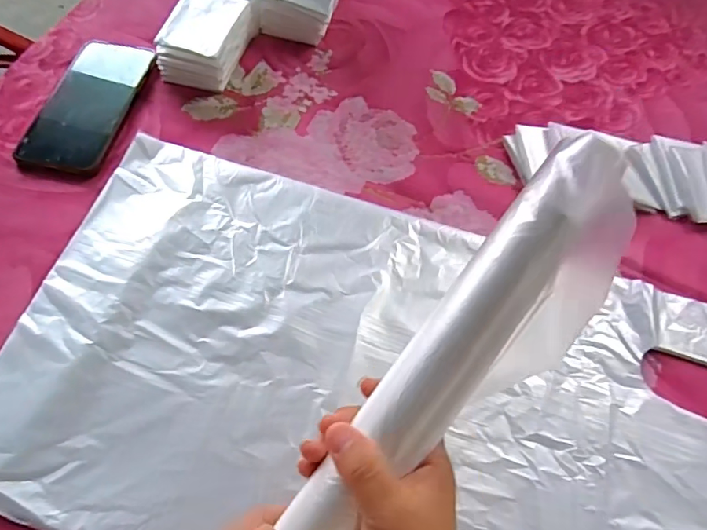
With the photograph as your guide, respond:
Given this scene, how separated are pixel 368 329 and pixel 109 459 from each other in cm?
19.9

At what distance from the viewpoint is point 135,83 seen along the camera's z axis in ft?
1.583

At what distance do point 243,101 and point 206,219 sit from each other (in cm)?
14.1

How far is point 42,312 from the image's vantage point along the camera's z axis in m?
0.370

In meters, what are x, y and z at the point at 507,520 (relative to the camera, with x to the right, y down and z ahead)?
(0.101, 0.168, 0.333)

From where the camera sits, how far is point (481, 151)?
1.605 ft

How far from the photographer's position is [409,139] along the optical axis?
48.4 centimetres

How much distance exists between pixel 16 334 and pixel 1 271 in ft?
0.192

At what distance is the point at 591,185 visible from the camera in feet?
0.876

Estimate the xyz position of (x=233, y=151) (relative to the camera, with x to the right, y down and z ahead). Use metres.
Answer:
(-0.111, -0.104, 0.461)

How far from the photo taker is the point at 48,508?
0.314 metres

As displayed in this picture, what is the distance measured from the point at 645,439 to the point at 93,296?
42.0cm

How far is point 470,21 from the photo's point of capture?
1.891ft

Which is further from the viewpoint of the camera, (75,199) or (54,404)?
(75,199)

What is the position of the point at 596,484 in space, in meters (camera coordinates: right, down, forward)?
(0.167, 0.150, 0.349)

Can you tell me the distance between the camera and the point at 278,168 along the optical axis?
1.498ft

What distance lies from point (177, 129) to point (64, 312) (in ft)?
0.645

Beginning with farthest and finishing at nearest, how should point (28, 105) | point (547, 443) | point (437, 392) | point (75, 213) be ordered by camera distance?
point (28, 105) → point (75, 213) → point (547, 443) → point (437, 392)

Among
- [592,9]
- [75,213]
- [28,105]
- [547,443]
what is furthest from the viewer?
[592,9]

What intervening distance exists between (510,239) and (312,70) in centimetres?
33.6

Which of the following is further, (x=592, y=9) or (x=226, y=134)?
(x=592, y=9)

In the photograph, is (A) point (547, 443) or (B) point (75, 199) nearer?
(A) point (547, 443)

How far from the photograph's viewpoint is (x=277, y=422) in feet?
1.150
